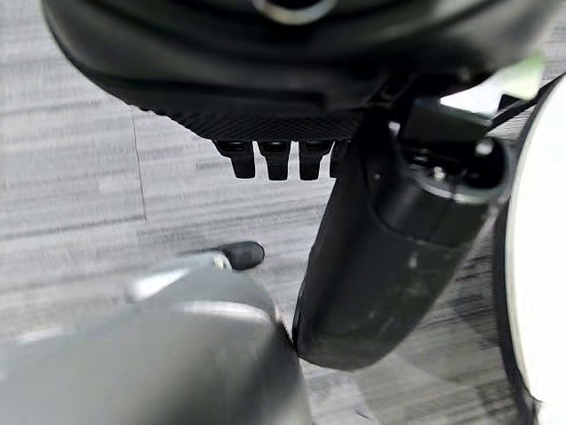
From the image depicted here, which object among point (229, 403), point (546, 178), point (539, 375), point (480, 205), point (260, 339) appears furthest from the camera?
point (546, 178)

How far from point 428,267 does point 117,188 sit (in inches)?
27.46

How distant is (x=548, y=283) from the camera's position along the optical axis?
10.61 inches

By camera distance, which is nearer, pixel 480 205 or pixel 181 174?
pixel 480 205

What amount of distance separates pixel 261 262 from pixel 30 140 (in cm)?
58.1

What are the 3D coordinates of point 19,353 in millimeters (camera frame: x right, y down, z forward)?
(-126, 67, 131)

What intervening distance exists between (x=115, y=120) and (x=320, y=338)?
741 mm

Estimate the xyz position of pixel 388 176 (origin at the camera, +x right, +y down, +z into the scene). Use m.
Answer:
(0.020, -0.007, 0.051)

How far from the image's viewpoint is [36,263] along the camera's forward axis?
58.8cm

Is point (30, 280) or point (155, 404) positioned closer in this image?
point (155, 404)

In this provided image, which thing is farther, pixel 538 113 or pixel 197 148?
pixel 197 148

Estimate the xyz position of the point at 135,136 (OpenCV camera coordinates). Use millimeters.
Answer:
(-338, -174, 649)

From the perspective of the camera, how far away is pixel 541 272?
271 mm

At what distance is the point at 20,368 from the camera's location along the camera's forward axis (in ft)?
0.391

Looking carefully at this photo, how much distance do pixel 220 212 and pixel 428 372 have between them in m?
0.607

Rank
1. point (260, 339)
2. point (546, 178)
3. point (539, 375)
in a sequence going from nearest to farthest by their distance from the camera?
1. point (260, 339)
2. point (539, 375)
3. point (546, 178)

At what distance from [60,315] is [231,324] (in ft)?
2.055

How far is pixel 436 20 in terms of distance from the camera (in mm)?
40

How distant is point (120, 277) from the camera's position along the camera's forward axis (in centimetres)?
59.0

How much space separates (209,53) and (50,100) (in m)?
0.828

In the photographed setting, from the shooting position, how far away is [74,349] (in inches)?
5.04

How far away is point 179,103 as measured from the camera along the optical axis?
0.062 meters

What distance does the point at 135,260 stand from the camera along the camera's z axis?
1.961ft
